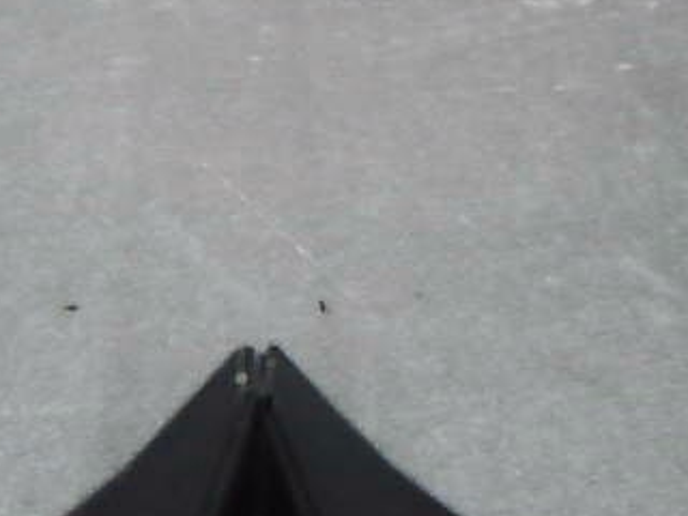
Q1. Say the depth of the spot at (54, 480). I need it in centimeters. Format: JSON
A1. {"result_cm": 24}

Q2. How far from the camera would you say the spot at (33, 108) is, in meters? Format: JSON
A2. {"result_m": 0.35}

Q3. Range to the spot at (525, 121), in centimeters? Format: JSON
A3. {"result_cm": 36}

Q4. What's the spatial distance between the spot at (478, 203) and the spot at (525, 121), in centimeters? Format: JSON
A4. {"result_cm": 5}

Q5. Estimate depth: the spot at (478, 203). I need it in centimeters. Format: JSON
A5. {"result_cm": 32}

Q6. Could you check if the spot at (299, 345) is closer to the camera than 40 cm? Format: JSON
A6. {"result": true}

